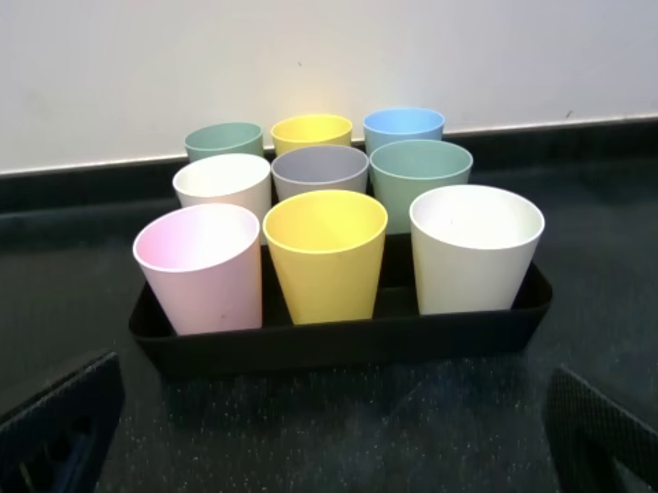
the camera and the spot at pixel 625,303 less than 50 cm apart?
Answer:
Yes.
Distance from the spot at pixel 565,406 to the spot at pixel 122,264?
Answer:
Estimated: 394 mm.
